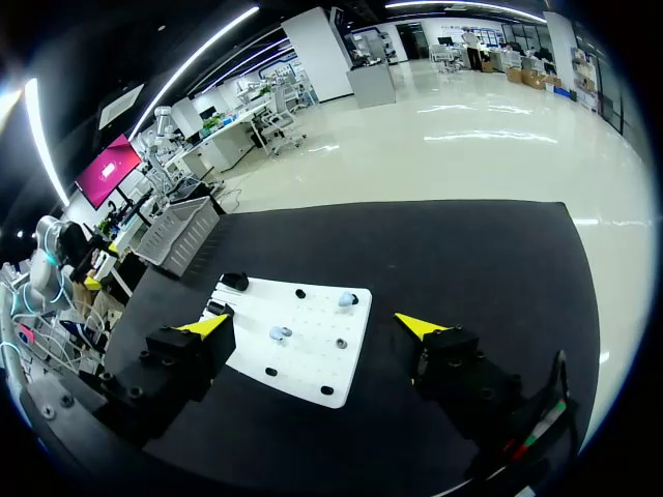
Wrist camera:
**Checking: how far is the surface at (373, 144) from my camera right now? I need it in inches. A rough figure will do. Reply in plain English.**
The surface at (373, 144) lies at roughly 87 in from the camera.

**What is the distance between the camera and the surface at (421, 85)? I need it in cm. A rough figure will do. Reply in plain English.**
The depth of the surface at (421, 85) is 338 cm.

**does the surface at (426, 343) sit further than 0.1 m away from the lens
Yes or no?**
no

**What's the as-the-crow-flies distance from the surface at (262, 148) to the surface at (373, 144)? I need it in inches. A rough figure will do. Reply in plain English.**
The straight-line distance between the surface at (262, 148) and the surface at (373, 144) is 89 in.

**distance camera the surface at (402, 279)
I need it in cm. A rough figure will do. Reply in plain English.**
The surface at (402, 279) sits 28 cm from the camera.

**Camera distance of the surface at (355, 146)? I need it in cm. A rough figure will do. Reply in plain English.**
The estimated depth of the surface at (355, 146) from the camera is 233 cm.

